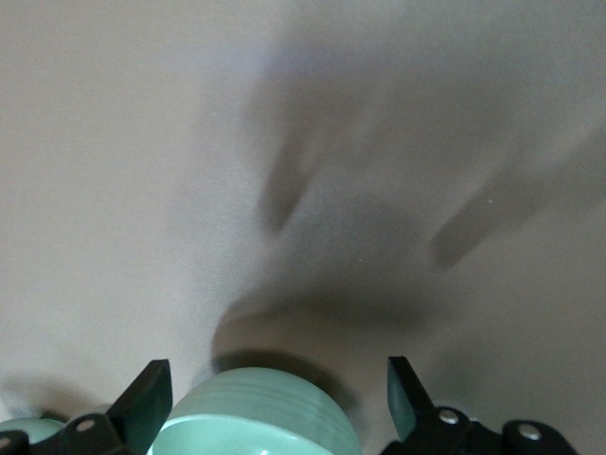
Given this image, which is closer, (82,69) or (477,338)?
(82,69)

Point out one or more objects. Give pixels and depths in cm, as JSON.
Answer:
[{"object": "pale green bowl", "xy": [260, 417], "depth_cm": 16.8}]

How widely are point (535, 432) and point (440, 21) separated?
0.130m

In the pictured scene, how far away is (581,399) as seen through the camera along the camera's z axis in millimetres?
200

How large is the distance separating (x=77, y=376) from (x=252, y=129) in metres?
0.262

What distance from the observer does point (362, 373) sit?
0.222 metres

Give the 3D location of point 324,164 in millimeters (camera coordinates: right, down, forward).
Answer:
(8, -28, 161)

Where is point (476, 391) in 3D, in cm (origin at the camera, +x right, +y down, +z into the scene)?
(9.9, 9.4, 21.1)

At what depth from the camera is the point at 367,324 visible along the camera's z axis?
202mm

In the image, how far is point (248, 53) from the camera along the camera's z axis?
5.68 inches

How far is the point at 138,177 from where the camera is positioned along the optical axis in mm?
184

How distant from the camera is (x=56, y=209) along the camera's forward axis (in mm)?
206

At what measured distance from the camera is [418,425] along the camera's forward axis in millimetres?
103

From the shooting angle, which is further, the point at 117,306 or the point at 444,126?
the point at 117,306

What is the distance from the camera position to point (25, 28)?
6.20 inches

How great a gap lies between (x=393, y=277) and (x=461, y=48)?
0.104 m

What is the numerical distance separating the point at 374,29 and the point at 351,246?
9.4cm
